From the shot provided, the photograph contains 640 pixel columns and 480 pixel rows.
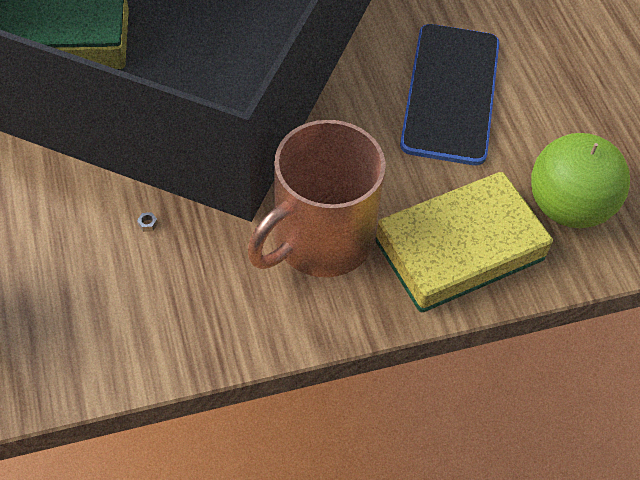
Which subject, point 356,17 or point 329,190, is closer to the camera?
point 329,190

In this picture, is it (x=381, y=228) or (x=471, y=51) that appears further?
(x=471, y=51)

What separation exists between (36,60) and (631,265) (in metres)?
0.46

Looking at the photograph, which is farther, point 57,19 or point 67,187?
point 57,19

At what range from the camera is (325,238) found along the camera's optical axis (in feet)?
2.18

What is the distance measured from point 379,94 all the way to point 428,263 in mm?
188

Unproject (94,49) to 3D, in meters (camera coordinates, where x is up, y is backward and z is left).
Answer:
(0.156, -0.784, 0.185)

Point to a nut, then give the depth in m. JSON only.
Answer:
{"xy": [147, 226], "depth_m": 0.718}

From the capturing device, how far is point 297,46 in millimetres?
685

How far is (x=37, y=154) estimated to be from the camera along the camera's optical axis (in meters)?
0.76

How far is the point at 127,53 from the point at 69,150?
115 mm

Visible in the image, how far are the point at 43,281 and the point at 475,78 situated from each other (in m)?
0.39

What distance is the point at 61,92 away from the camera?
27.19 inches

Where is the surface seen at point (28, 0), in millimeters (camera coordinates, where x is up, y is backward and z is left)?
(200, -801, 244)

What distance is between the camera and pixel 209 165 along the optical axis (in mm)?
692

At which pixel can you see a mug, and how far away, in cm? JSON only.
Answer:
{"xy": [324, 178], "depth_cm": 72.7}

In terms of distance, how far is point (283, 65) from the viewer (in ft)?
2.19

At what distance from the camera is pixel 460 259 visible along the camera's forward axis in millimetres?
688

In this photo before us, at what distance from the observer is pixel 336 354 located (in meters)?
0.67
